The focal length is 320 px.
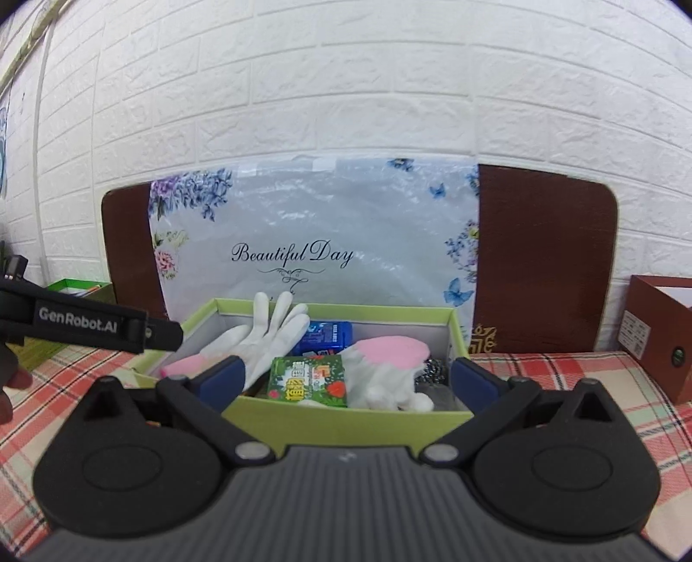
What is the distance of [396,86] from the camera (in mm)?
347

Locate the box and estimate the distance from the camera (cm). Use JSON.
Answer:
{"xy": [346, 419], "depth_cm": 19.4}

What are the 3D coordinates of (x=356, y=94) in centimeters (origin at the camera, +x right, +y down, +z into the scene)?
(1.3, -23.5, 36.0)

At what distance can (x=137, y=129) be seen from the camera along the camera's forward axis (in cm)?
43.2

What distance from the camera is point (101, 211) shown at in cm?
48.5

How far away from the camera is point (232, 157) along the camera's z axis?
41.7 centimetres

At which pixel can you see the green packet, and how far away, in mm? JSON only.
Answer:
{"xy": [309, 381], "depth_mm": 249}

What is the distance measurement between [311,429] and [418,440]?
72 millimetres

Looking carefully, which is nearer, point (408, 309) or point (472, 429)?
point (472, 429)

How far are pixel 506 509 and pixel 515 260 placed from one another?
376 mm

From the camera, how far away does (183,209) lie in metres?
0.43

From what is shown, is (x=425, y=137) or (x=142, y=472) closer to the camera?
(x=142, y=472)

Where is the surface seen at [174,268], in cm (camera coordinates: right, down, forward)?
(-27.3, -1.8, 46.0)

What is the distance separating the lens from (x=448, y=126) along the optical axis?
13.82 inches

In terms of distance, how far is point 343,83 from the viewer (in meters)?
0.36

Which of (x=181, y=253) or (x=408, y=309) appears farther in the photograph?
(x=181, y=253)

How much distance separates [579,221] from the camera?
32.7 cm

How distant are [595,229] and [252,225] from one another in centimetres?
45.9

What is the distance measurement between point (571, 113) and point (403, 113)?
9.19 inches
